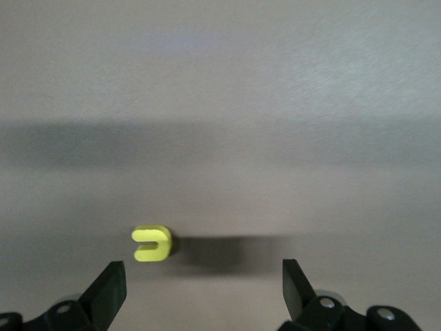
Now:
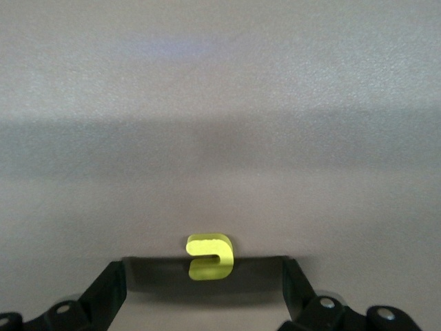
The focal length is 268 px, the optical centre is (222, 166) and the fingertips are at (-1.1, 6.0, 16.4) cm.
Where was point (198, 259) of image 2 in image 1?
[142, 245]
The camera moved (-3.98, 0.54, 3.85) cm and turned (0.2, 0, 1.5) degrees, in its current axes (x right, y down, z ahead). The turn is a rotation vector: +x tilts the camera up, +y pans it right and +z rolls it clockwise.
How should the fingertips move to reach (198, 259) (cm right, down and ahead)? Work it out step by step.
In image 1: (142, 245)
Lens distortion: small
Corrected for the turn = (142, 245) rotated by (-0.2, 0, -1.5) degrees = (144, 248)
Shift in x = 144 - 198 = -54 px
Pixels from centre = 144 - 222 = -78 px
Depth = (focal length · move right - pixels from centre · move ahead) / shift = (268 · (-3.98) - (-78) · 3.85) / (-54) = (-1066.64 - (-300.3)) / (-54) = -766.34 / (-54) = 14.2 cm
Right of the camera = (x - centre x) · depth / focal length = (198 - 222) · 14.2 / 268 = -1.3 cm
Down from the camera = (y - centre y) · depth / focal length = (259 - 166) · 14.2 / 268 = 4.9 cm
Offset = (right, down, depth) - fingertips = (-1.3, 4.9, 14.2) - (-1.1, 6.0, 16.4) = (-0.2, -1.1, -2.2) cm
Between the fingers? maybe
